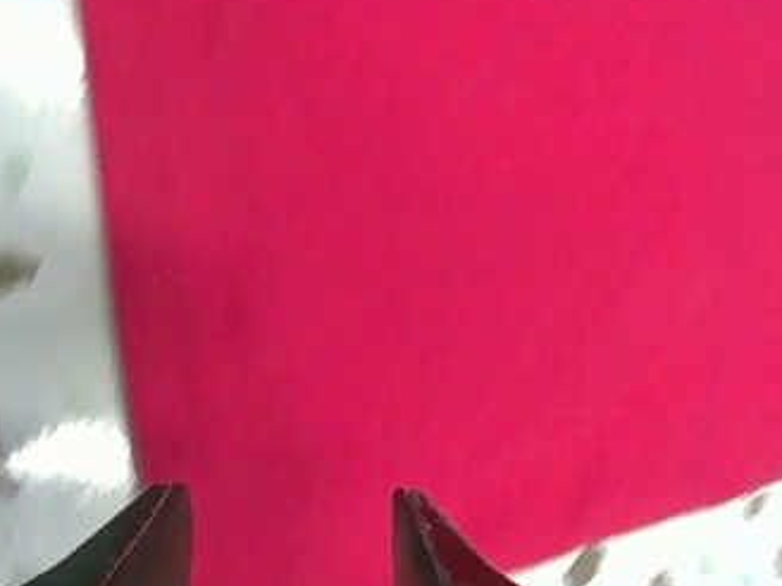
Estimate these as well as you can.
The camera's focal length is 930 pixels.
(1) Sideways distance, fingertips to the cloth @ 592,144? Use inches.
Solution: right by 3.0
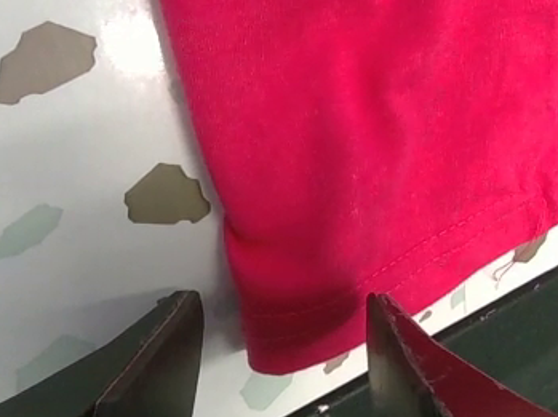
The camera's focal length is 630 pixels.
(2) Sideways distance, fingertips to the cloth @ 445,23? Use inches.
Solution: right by 1.5
